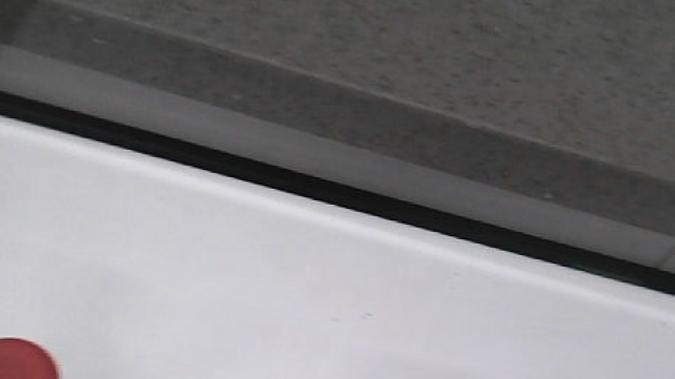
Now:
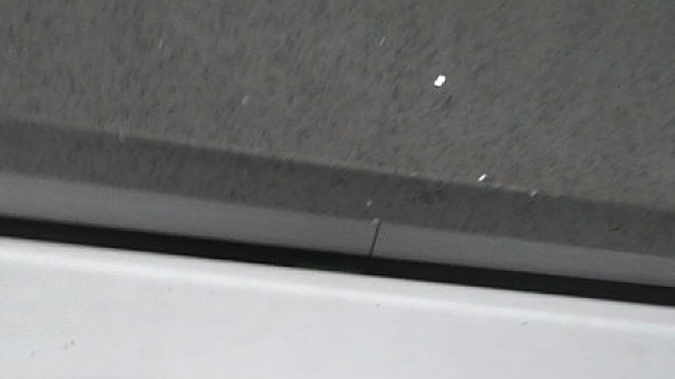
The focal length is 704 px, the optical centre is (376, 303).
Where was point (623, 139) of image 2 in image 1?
out of view
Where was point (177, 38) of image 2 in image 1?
[517, 23]
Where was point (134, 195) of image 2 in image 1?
[446, 182]
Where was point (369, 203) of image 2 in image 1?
out of view
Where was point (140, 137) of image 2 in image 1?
[489, 129]
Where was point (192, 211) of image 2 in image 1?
[494, 204]
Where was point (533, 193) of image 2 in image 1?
out of view
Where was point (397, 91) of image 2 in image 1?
out of view
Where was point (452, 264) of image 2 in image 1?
out of view
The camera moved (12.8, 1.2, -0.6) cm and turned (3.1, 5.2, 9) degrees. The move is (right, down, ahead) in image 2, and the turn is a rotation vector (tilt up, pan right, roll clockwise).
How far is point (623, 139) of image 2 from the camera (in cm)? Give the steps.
Same point in image 1: out of view, so can't triangulate
Depth ≈ 41.9 cm
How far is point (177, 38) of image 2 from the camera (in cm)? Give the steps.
Same point in image 1: (517, 23)
Lens distortion: small
With the camera's turn undone = (517, 23) rotated by (-3.1, -5.2, -9) degrees = (409, 56)
Parallax in x = 409 - 177 = 232 px
Pixels from centre = 409 - 376 = 33 px
Depth = (focal length × move right - pixels from centre × move ahead) / parallax = (704 × 12.8 - 33 × (-0.6)) / 232 = (9011.2 - (-19.8)) / 232 = 9031 / 232 = 38.9 cm
